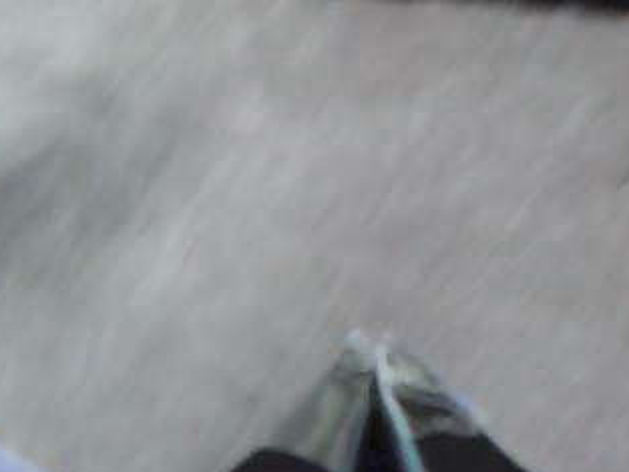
Q: What depth does the camera see the point at x=179, y=460 at in cm? Roughly is fine.
A: ~44 centimetres
Q: I'd like the distance from the camera to the point at x=398, y=89. Report lengths in cm. Roughly is fine.
A: ~52 centimetres
Q: Can you see whether the point at x=360, y=19 or the point at x=435, y=332 is farther from the camera?
A: the point at x=360, y=19
Q: Can you tell me which is farther away, the point at x=216, y=109 or the point at x=53, y=414?
A: the point at x=216, y=109
Q: Could you estimate how far the point at x=113, y=294 is from the camera in cm? Roughly is fine.
A: ~52 centimetres
